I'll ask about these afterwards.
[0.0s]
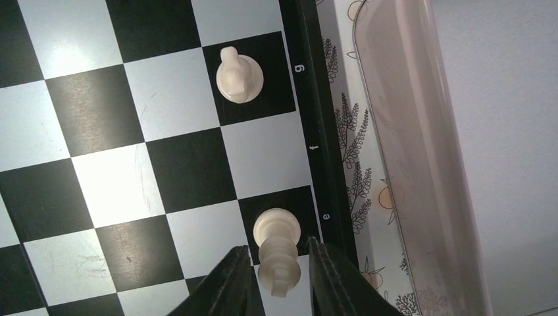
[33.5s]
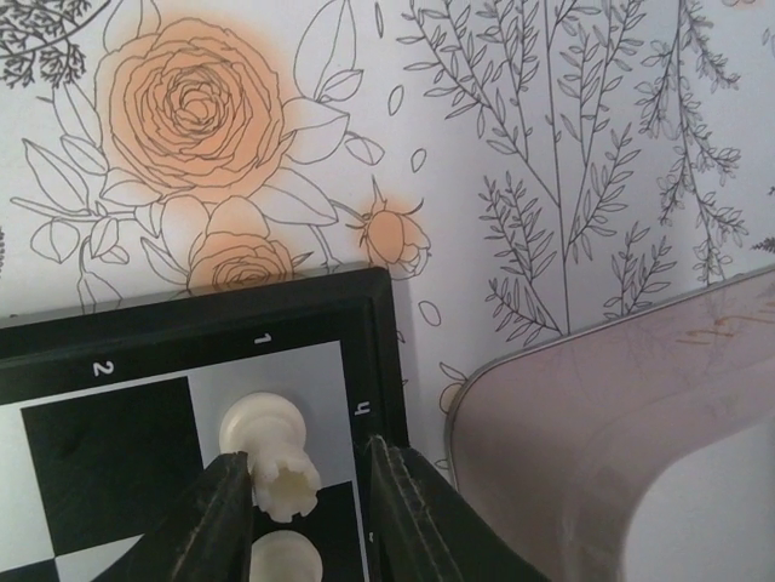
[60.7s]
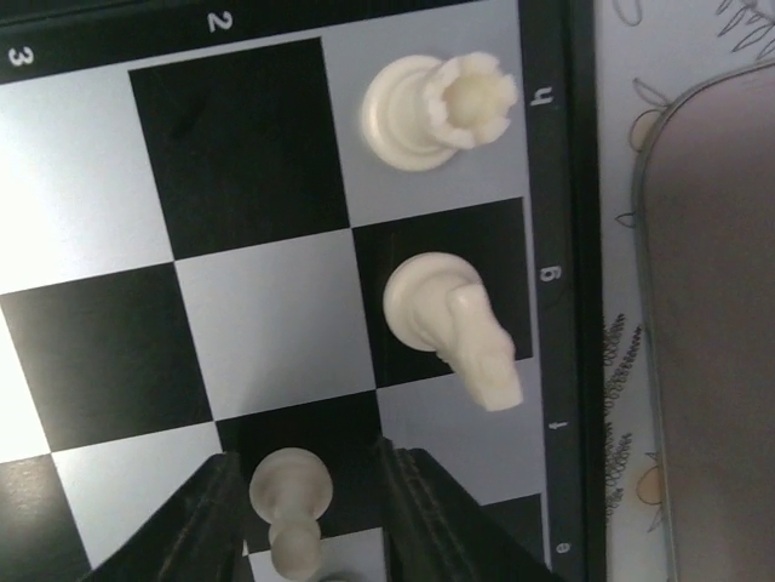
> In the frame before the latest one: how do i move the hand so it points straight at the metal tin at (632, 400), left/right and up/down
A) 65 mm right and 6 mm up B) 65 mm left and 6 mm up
A) 65 mm right and 6 mm up
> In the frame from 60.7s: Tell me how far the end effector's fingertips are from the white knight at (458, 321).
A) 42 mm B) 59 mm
A) 42 mm
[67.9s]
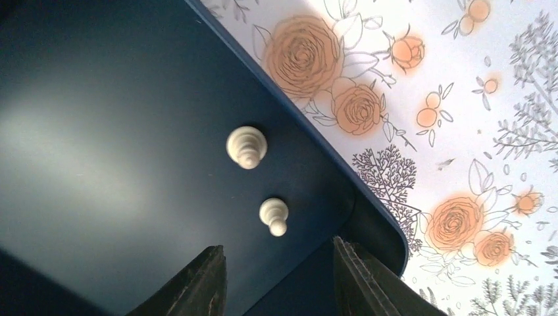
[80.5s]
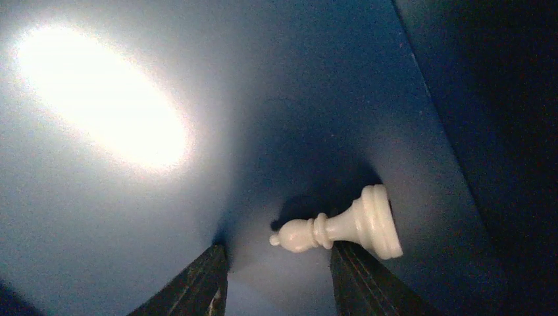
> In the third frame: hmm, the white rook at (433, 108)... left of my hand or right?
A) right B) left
A) right
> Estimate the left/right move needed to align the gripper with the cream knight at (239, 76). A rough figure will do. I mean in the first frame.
15 mm left.
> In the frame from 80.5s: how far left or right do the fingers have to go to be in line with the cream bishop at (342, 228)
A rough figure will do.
16 mm right.
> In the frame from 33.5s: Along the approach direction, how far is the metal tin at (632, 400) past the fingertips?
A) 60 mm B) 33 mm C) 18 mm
C) 18 mm
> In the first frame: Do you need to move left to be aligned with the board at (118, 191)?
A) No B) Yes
B) Yes
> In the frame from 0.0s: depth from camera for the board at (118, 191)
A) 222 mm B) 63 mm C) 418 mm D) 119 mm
D) 119 mm
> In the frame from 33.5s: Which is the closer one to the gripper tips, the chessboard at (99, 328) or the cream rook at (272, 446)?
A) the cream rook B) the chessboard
A) the cream rook
